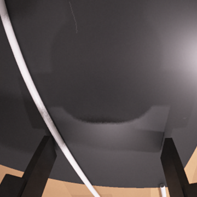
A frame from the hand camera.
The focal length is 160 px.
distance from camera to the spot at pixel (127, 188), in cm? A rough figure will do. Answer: About 15cm.
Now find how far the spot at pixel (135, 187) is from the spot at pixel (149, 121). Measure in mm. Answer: About 93mm.
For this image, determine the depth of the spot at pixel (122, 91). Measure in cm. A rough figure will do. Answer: About 10cm.
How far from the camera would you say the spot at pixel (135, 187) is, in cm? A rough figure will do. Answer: About 15cm.
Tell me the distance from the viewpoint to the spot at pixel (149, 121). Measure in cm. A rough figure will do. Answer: About 11cm.
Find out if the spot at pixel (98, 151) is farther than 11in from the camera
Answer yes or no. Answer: No.
